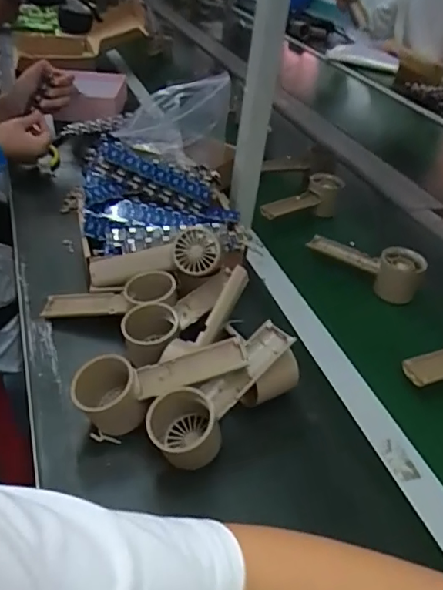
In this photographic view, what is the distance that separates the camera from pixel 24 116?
35.27 inches

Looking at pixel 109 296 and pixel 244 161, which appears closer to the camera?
pixel 109 296

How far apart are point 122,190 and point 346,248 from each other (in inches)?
12.53

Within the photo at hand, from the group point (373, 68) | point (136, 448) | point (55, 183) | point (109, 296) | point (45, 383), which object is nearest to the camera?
point (136, 448)

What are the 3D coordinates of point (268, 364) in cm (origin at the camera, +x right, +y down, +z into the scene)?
(4.3, 6.4, 49.1)

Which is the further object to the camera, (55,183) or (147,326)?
(55,183)

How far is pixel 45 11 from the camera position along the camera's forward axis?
1634mm

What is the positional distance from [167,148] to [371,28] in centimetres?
159.4

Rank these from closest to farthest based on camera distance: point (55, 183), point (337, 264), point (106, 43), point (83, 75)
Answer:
point (337, 264)
point (55, 183)
point (83, 75)
point (106, 43)

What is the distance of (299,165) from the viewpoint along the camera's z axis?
3.324 feet

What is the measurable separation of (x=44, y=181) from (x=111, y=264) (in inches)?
15.50

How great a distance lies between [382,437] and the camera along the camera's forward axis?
525mm

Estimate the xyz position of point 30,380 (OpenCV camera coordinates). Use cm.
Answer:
(-19.7, 8.9, 54.5)

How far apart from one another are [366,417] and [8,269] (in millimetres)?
678

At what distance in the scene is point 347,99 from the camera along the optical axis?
2090 millimetres

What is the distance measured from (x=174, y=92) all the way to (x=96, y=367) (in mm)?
488

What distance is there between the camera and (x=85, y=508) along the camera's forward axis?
251 millimetres

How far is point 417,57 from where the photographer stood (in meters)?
1.814

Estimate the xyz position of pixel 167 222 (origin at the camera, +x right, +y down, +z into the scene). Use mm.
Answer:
(-69, -94, 678)

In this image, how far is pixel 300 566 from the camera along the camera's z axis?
30.3cm

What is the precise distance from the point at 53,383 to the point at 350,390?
311mm

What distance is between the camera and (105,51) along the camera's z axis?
1.434m

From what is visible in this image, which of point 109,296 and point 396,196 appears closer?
point 109,296
